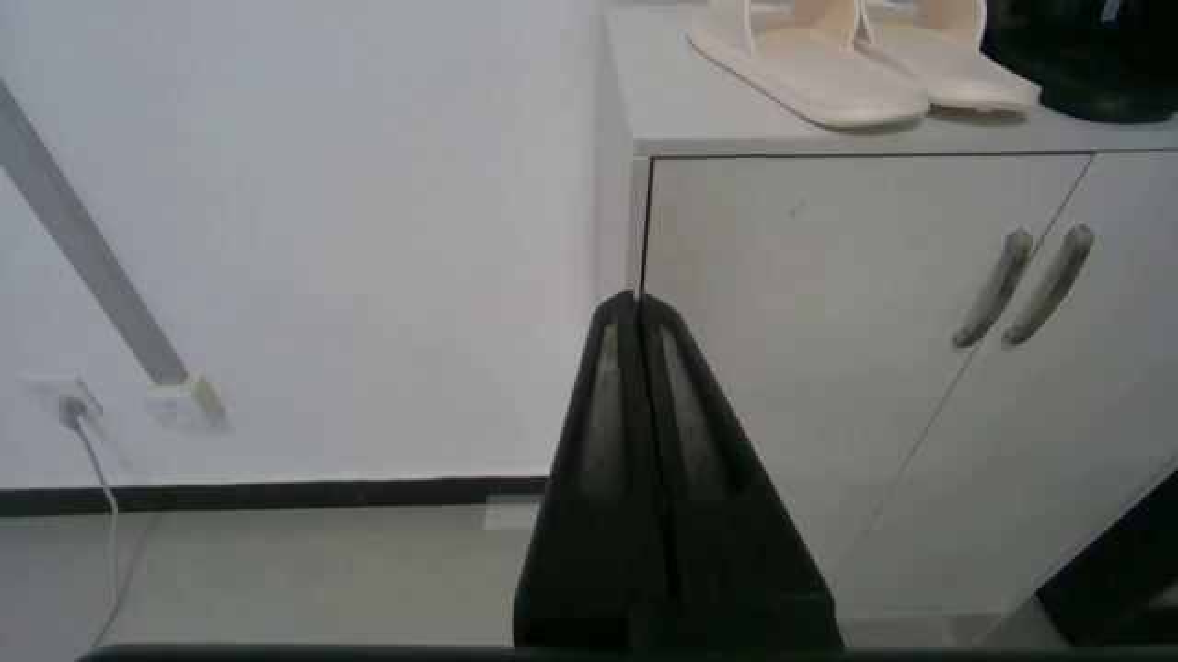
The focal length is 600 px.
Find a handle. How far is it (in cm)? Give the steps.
Pixel: (1016, 254)
Opposite edges: (965, 346), (1027, 233)
Size in pixels = √((1027 − 965)² + (346 − 233)²) = 129 px
Physical size ≈ 7.2 cm
Distance from the camera = focal length × physical size / size in pixels = 600 × 7.2 / 129 = 33.5 cm
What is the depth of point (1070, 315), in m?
0.347
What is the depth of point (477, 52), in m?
0.462
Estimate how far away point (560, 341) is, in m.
0.642
